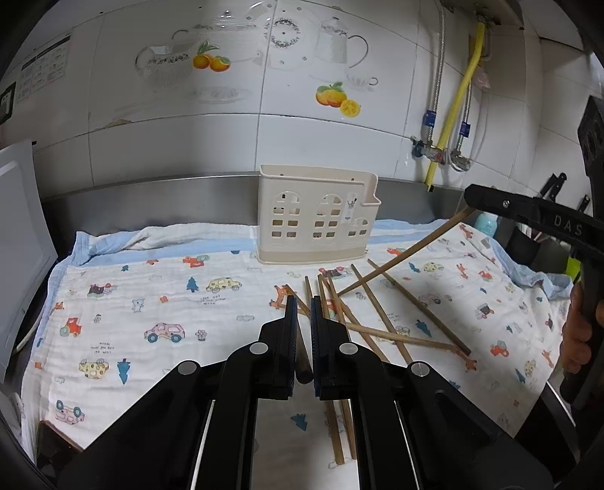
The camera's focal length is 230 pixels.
Prompt: Find the depth of the point at <369, 101>. Give it in centimetres. Leave out the unit.
Response: 40.4

Prompt: Assess if the point at <264, 204> is at a larger distance from the camera than the point at <158, 363>. Answer yes or no.
Response: Yes.

Prompt: If you stretched a string from the point at <369, 101> straight to the point at <158, 363>, how long would it be? Give it in centimetres. Leave out the unit.
Response: 55.7

Prompt: What is the direct line distance between the point at <264, 204> and the point at <483, 259>? Give it in centimetres. Leave out the unit.
Response: 55.3

Prompt: How far is it from the point at <260, 237> over to the point at <228, 74>? Give it in centimetres. Leave out the unit.
Response: 28.5

Prompt: Given 100 cm, is the point at <483, 259> nearer the camera than that? Answer yes or no.
Response: Yes.

Prompt: How far away from the viewer does the point at <260, 237> sit? Give it in centimetres. Leave out the unit.
Response: 34.8

